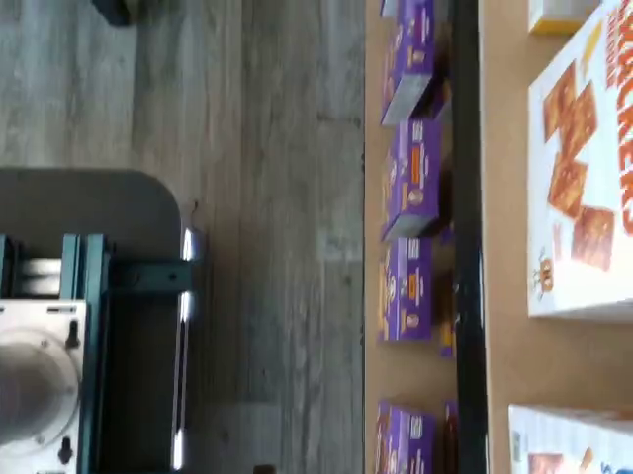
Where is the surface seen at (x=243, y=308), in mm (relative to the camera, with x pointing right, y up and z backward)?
(-144, -108, -1052)

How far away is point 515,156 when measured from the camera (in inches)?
14.23

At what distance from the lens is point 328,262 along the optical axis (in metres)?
1.07

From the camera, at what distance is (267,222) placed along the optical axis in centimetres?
108.2

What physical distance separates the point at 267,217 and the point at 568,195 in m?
0.82

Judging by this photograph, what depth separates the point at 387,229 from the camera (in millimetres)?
922

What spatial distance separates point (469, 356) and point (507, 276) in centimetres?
6.3

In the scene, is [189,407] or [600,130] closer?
[600,130]

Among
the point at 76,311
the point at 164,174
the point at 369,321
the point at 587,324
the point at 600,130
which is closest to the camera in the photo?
the point at 600,130

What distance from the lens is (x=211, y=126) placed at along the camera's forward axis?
1.11 m

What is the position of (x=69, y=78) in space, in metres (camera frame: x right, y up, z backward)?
(-0.474, 0.315, -1.117)

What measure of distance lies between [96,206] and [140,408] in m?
0.25

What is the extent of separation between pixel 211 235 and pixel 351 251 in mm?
255

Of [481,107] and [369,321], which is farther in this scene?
[369,321]

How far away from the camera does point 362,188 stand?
1102 mm

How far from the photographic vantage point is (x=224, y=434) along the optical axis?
1011 millimetres

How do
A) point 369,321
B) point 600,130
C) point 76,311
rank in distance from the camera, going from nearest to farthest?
point 600,130 → point 76,311 → point 369,321

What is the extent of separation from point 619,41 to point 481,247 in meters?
0.14

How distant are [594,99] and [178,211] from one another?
0.56 m

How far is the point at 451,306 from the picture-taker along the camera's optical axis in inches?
36.20

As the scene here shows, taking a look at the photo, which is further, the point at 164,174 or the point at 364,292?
the point at 164,174

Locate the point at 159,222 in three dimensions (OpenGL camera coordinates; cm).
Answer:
(-20.3, 3.1, -73.4)

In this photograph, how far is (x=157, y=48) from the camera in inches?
44.71
